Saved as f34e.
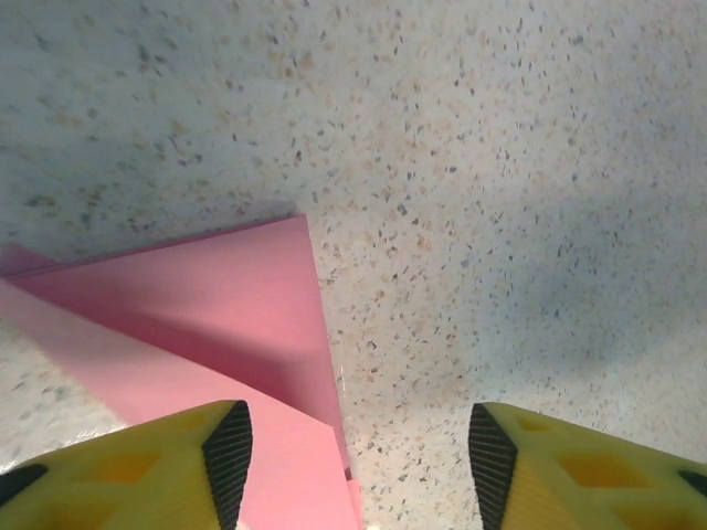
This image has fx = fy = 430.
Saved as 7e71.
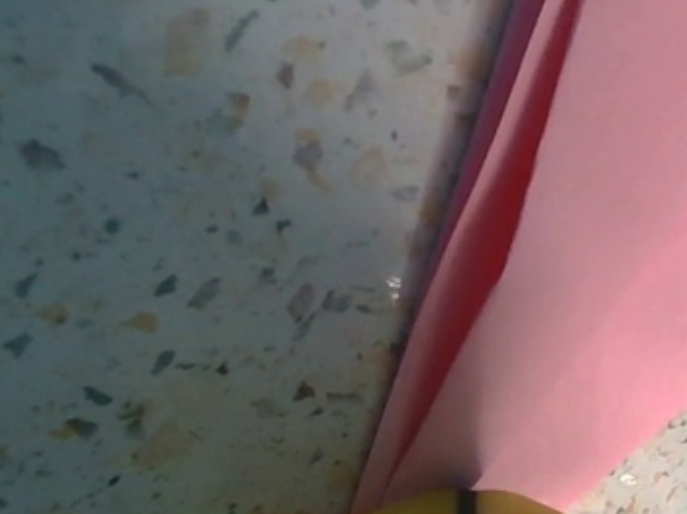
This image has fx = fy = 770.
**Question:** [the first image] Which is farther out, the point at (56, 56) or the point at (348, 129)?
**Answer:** the point at (348, 129)

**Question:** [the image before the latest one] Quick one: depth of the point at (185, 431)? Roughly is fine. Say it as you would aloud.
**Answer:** three inches

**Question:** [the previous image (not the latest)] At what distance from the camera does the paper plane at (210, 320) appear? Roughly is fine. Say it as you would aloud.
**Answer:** five inches

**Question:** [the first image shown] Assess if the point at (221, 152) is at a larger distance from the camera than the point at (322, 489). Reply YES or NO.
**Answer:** NO

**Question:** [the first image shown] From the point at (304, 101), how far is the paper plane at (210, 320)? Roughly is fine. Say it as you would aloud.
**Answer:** three inches

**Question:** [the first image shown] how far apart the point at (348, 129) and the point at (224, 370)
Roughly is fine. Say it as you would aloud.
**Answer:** three inches

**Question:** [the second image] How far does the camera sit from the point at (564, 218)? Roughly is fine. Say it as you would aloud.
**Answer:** three inches

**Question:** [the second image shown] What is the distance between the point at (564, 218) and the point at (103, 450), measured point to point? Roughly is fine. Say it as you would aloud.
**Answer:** two inches

